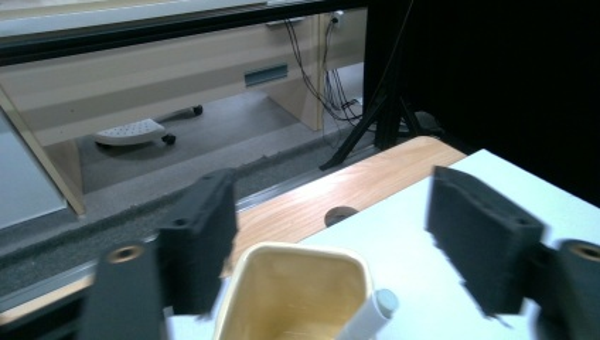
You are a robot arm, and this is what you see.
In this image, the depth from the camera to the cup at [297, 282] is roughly 8.4 inches.
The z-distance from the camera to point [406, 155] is 19.3 inches.
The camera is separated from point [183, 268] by 2.7 inches.
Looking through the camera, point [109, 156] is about 62.0 inches away.
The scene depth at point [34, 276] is 40.7 inches.
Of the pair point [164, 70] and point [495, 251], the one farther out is point [164, 70].
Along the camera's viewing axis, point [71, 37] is 27.8 inches out.
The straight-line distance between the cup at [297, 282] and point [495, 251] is 6.4 inches.
